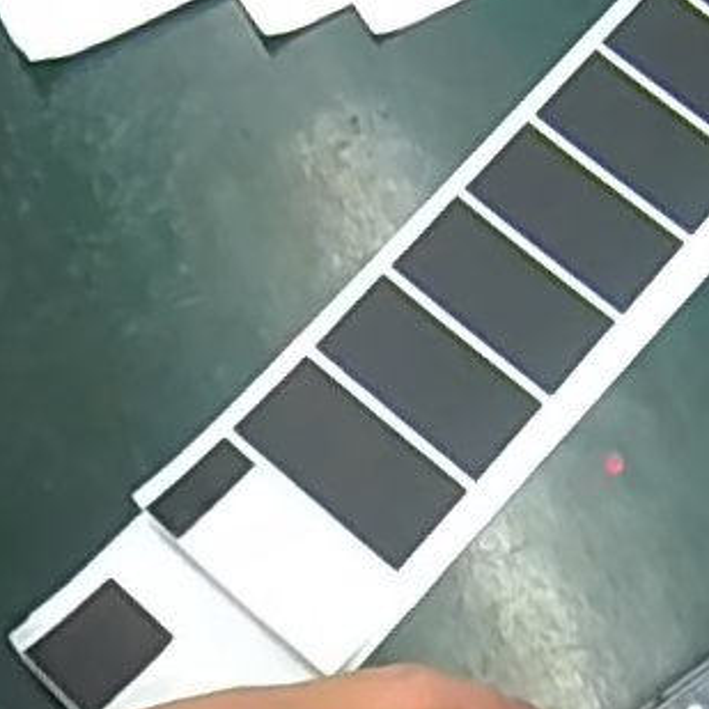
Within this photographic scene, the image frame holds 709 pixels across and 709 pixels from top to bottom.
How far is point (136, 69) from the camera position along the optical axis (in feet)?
1.125

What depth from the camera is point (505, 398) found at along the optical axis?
12.18 inches

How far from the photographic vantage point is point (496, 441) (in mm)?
306

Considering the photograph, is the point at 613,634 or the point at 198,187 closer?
the point at 613,634

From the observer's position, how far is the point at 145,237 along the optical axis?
330mm

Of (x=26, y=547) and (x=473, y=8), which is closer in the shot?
(x=26, y=547)

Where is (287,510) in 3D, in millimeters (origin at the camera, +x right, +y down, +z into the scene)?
(-15, 35, 303)

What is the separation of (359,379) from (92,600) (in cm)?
7.6

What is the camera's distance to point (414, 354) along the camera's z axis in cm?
31.5

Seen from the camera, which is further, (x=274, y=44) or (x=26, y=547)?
(x=274, y=44)

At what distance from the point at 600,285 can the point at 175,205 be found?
10.5 cm

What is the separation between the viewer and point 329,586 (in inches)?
11.72

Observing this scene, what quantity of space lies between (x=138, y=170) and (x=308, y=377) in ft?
0.224

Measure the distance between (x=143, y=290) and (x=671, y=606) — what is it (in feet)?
0.472

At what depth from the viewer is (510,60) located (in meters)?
0.334

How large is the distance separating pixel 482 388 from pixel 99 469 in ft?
0.292

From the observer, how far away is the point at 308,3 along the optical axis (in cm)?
34.3

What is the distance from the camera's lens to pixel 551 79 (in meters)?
0.332

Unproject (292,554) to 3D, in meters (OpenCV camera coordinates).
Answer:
(-0.013, 0.044, 0.300)

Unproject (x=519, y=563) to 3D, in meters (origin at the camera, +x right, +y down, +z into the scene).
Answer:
(0.037, 0.047, 0.299)

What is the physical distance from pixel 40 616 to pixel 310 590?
5.7cm
